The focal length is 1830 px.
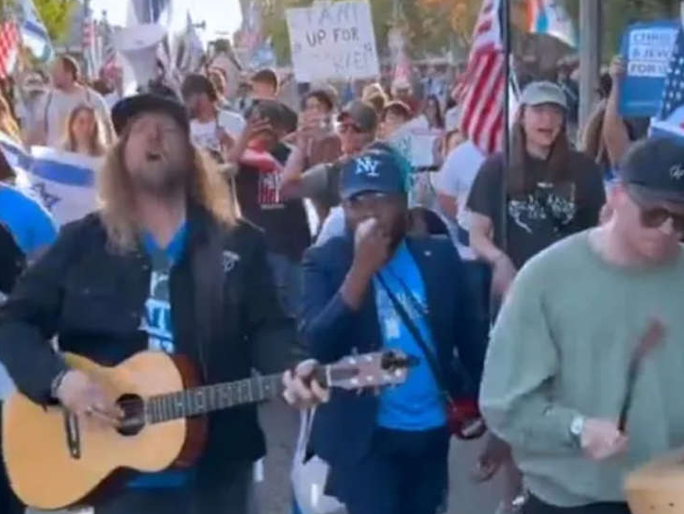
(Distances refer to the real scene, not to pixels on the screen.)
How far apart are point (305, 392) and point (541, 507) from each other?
636 millimetres

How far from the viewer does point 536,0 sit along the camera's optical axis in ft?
49.7

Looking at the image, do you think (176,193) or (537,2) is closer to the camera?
(176,193)

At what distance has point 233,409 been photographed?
191 inches

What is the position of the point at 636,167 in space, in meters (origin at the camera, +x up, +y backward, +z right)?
(0.20, -4.20, 0.67)

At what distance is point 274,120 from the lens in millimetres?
10647

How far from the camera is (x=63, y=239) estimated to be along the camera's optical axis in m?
4.85

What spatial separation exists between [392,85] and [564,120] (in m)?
18.3

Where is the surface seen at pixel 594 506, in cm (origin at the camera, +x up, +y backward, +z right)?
(-59, -432, 59)

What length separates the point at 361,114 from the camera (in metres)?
10.5

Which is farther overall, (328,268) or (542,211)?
(542,211)

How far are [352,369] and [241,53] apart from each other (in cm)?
3778

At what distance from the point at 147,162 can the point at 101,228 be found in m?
0.21

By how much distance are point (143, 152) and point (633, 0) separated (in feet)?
99.6

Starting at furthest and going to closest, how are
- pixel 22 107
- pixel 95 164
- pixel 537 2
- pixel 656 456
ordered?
pixel 22 107 > pixel 537 2 > pixel 95 164 > pixel 656 456

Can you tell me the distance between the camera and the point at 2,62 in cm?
2084

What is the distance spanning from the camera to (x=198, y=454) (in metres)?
4.68

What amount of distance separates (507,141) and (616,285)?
3.48 metres

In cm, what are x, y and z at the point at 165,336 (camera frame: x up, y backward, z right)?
(-21, -475, -46)

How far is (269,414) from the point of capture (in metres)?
10.6

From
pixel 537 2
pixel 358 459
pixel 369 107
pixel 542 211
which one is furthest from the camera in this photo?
pixel 537 2

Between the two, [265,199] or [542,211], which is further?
[265,199]

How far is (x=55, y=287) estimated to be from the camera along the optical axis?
4810 millimetres
